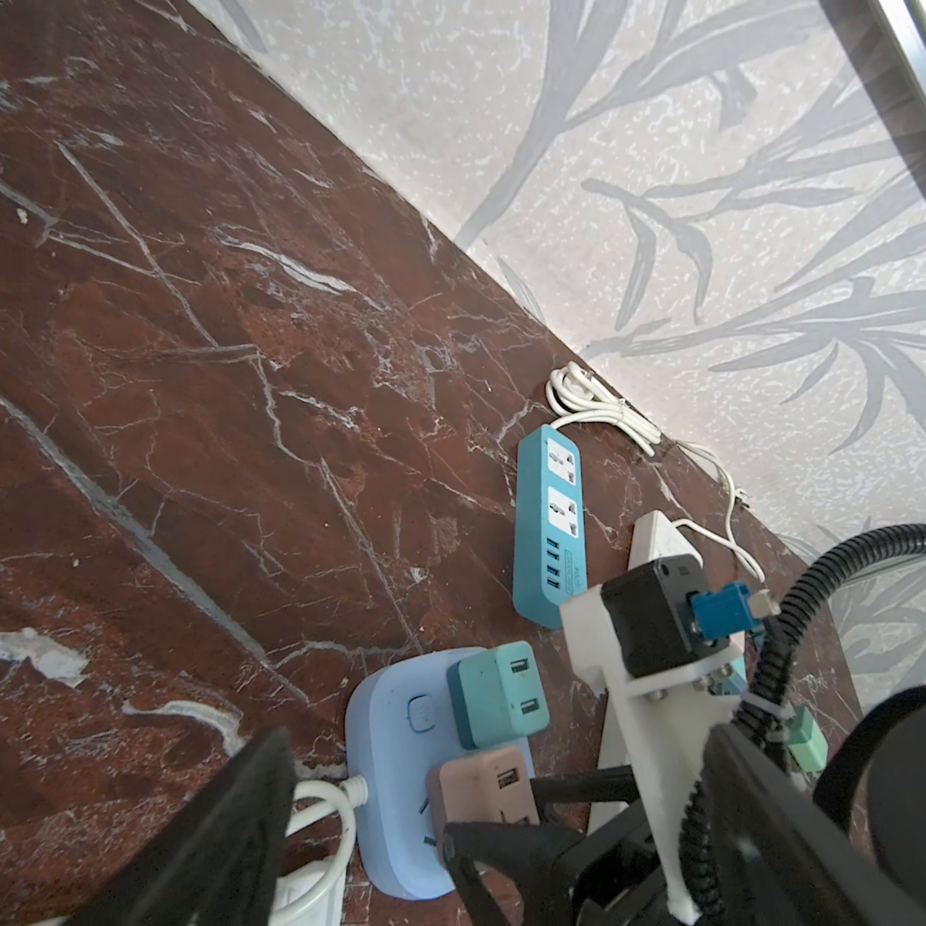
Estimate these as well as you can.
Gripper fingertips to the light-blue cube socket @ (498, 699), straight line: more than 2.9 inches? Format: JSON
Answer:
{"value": true}
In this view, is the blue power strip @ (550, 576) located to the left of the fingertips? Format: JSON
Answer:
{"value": false}
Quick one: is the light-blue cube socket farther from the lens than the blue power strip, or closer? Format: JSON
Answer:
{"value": "closer"}
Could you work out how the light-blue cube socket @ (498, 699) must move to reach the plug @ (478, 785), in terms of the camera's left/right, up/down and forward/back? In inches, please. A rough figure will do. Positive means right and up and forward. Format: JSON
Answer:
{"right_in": 0, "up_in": -1, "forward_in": -1}
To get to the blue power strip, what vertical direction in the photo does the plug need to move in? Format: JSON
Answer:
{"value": "up"}
